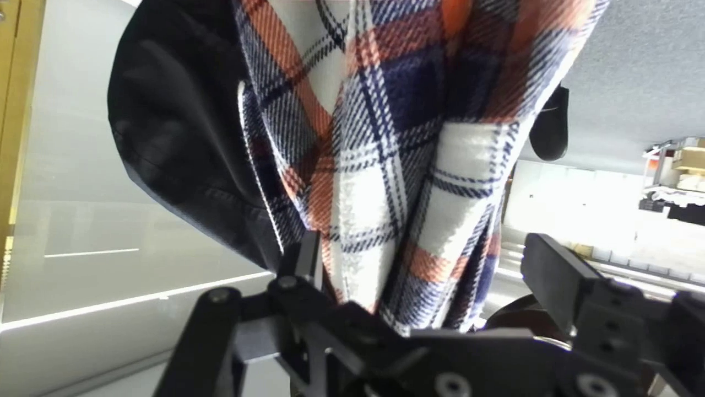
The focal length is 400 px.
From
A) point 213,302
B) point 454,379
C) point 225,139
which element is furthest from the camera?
point 225,139

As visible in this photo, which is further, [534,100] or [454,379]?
[534,100]

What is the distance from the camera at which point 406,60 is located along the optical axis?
14.1 centimetres

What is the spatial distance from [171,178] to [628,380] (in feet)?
1.032

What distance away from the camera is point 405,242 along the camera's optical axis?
0.168 meters

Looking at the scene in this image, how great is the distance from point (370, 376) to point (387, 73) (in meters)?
0.099

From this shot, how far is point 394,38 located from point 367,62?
0.039 feet

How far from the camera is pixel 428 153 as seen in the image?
155 mm

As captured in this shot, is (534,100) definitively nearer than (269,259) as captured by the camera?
Yes

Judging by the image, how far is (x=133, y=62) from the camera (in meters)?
0.309

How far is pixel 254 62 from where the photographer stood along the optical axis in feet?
0.610

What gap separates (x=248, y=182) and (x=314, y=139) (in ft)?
0.457

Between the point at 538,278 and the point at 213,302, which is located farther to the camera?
the point at 538,278

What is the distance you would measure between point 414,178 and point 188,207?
0.743 feet

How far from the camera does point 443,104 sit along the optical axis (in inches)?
5.93

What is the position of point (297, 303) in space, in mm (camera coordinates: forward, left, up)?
(109, 15, -28)

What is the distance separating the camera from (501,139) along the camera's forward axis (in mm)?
138

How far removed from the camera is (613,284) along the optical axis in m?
0.120

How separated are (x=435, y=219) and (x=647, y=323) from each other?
0.233ft

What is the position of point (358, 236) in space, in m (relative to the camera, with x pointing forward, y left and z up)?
(0.162, -0.003, -0.015)

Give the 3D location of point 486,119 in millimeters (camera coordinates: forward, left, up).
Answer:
(139, -46, 28)

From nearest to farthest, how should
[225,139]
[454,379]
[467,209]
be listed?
[454,379], [467,209], [225,139]

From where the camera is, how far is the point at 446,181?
0.489ft
